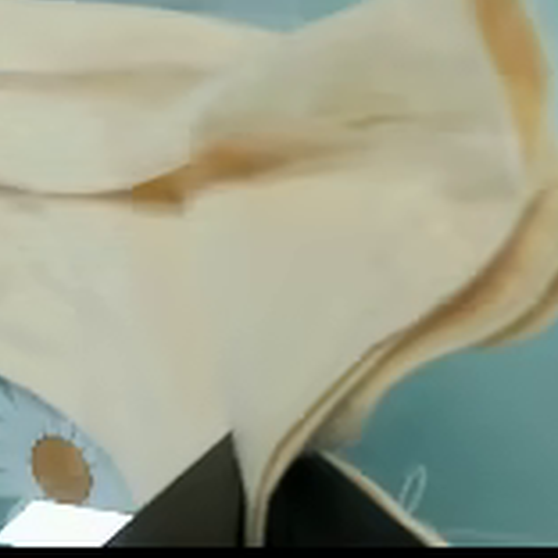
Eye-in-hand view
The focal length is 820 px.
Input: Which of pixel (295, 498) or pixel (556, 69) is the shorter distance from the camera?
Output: pixel (295, 498)
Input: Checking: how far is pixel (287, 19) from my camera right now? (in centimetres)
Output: 28.4
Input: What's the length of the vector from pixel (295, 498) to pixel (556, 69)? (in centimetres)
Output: 16.5
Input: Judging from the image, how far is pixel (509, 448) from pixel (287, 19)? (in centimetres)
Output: 17.0
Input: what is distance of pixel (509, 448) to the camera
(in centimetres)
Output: 29.5
